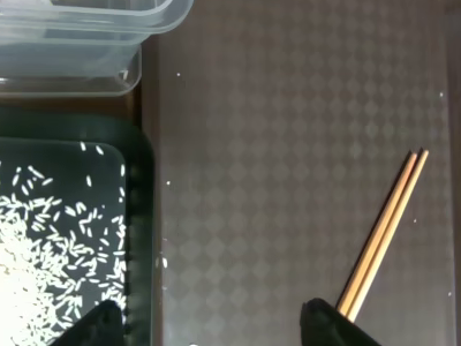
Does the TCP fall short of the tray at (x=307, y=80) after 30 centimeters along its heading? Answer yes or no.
no
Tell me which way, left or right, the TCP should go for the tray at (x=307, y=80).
right
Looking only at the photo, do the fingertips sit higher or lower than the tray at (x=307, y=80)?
lower
